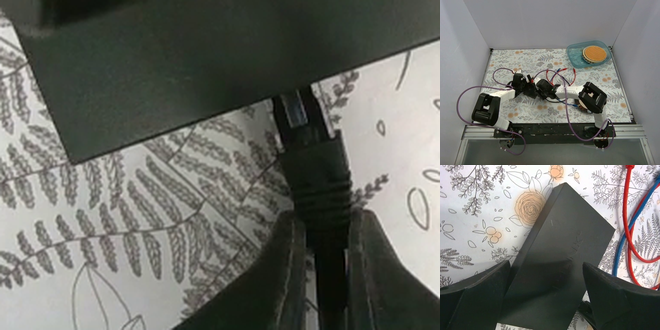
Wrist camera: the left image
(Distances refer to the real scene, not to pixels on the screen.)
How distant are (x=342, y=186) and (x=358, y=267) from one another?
0.03 m

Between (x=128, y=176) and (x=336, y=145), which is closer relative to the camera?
(x=336, y=145)

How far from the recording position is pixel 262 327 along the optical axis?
84mm

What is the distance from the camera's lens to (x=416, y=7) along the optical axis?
0.12 metres

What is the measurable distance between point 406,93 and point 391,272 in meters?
0.05

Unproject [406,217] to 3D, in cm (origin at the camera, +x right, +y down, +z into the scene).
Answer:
(4.2, 1.2, 14.8)

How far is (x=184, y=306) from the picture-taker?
0.16 meters

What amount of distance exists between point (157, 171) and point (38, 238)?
33mm

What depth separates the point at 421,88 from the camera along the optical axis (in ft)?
0.46

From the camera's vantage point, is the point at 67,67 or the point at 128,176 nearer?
the point at 67,67

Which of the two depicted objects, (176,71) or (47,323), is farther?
(47,323)

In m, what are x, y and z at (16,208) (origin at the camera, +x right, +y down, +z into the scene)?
(-0.046, 0.010, 0.165)

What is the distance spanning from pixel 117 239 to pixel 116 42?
5.3 cm

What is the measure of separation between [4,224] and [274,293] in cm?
9.0

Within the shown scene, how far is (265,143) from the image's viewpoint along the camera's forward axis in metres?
0.15

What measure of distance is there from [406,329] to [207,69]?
0.06 meters

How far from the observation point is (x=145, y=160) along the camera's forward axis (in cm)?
15.7

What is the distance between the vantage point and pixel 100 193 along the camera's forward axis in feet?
0.53

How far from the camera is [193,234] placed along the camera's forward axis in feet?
0.52

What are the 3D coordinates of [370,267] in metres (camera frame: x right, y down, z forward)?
(0.024, 0.016, 0.106)

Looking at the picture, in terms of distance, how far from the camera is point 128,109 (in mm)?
129
